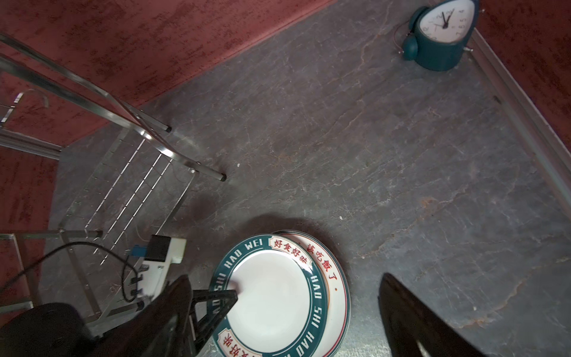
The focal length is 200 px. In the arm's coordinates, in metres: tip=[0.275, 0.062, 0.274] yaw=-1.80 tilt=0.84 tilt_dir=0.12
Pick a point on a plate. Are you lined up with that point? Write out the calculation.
Plate: at (274, 321)
Going straight down, the gripper lands at: (334, 256)
Gap right in the picture ≈ -0.097 m
Gap up in the picture ≈ -0.088 m
Picture right, in the arm's axes = (cos(yaw), sin(yaw)) = (cos(-1.80), sin(-1.80)) = (-0.227, -0.974)
Picture up, in the arm's axes = (-sin(yaw), cos(yaw)) = (0.974, -0.227)
Move = gap right × picture right + gap up × picture up = -0.097 × (-0.227, -0.974) + (-0.088) × (0.974, -0.227) = (-0.064, 0.114) m
New position = tip + move = (0.275, 0.062) + (-0.064, 0.114) = (0.211, 0.176) m
Distance to move = √((-0.064)² + 0.114²) = 0.131 m
Lined up (within 0.02 m)? 0.131 ≥ 0.02, so no
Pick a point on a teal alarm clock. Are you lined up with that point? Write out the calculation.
Teal alarm clock: at (441, 25)
Going straight down, the gripper lands at: (334, 256)
Gap right in the picture ≈ 0.189 m
Gap up in the picture ≈ 0.314 m
Picture right, in the arm's axes = (cos(yaw), sin(yaw)) = (cos(-1.80), sin(-1.80)) = (-0.227, -0.974)
Picture up, in the arm's axes = (-sin(yaw), cos(yaw)) = (0.974, -0.227)
Move = gap right × picture right + gap up × picture up = 0.189 × (-0.227, -0.974) + 0.314 × (0.974, -0.227) = (0.263, -0.255) m
New position = tip + move = (0.275, 0.062) + (0.263, -0.255) = (0.538, -0.193) m
Distance to move = √(0.263² + (-0.255)²) = 0.366 m
Lined up (within 0.02 m)? 0.366 ≥ 0.02, so no
